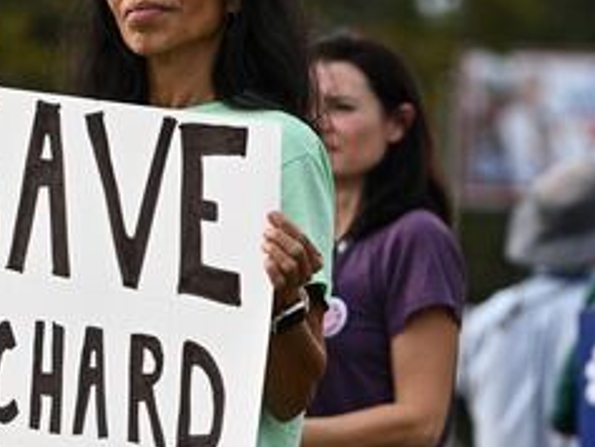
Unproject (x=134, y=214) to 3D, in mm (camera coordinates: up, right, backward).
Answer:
(12, -226, -6102)

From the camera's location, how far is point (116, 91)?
251 inches

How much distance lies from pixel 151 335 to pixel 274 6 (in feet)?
1.75

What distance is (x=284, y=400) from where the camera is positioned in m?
6.03

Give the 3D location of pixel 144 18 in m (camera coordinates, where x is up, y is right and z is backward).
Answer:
(0.29, -0.22, -6.20)

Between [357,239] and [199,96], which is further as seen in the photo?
[357,239]

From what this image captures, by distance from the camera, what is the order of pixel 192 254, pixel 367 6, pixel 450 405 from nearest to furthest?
pixel 192 254
pixel 450 405
pixel 367 6

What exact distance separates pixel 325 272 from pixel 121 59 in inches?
20.3

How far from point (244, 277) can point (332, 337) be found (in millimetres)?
1879

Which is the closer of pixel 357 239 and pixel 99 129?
pixel 99 129

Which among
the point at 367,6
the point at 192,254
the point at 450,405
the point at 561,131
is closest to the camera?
the point at 192,254

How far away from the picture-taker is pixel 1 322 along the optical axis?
20.5 feet

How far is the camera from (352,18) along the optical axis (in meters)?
48.2

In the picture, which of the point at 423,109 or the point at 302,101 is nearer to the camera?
the point at 302,101

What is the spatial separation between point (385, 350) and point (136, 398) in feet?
5.82

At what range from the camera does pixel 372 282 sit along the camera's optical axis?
7.82 metres

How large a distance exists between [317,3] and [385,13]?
1.66 metres

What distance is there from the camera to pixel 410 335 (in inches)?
305

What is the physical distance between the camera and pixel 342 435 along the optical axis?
7600mm

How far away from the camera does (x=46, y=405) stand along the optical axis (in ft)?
20.2

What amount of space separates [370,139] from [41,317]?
81.4 inches

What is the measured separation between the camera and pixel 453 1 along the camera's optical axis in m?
51.3

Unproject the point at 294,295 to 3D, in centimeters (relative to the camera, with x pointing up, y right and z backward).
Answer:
(-10, 0, -596)
